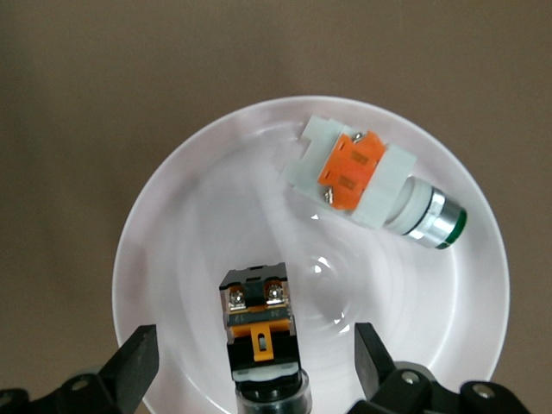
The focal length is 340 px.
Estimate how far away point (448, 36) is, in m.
0.171
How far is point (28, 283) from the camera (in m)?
0.169
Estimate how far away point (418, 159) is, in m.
0.156
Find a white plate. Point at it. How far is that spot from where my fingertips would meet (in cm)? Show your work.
Where the fingertips would meet: pixel (256, 329), depth ≈ 16.4 cm
White plate: pixel (217, 210), depth ≈ 16.6 cm
Ahead = object depth − fingertip depth = 16.6 − 16.4 = 0.2 cm
Right of the fingertips ≈ -1.9 cm
Down from the fingertips ≈ -5.8 cm
Distance = √(ahead² + right² + down²) = √(0.2² + (-1.9)² + (-5.8)²) = 6.1 cm
